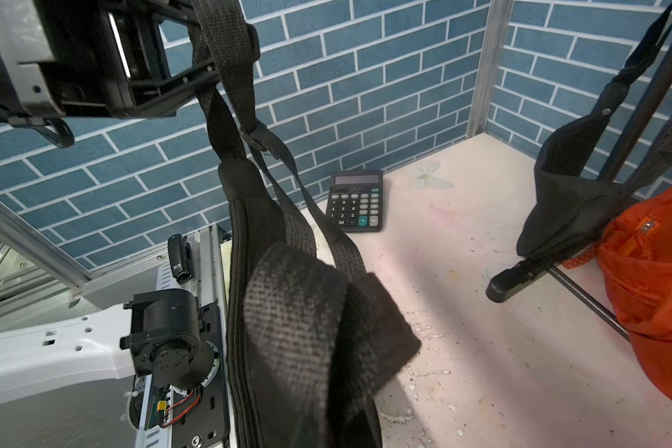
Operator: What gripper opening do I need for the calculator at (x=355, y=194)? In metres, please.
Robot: Around 0.117 m.
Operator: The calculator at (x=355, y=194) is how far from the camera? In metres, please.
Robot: Around 0.572 m.
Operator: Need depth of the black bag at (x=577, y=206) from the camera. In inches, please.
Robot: Around 11.0 in.
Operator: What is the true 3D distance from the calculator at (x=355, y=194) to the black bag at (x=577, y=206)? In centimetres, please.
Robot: Around 35.5 cm.
